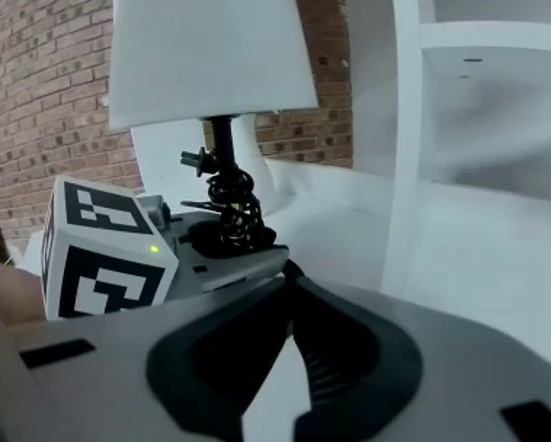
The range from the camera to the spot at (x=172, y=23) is 8.0 cm.
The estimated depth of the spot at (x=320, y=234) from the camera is 35.6 cm.
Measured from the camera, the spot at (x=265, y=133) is 84.1 cm away.
